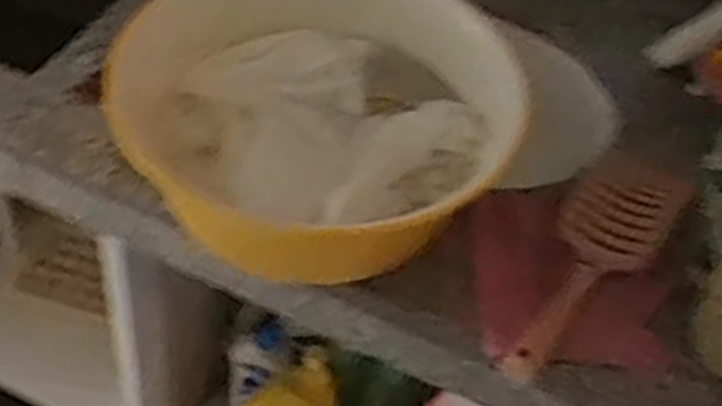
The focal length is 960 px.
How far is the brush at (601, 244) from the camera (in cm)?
75.2
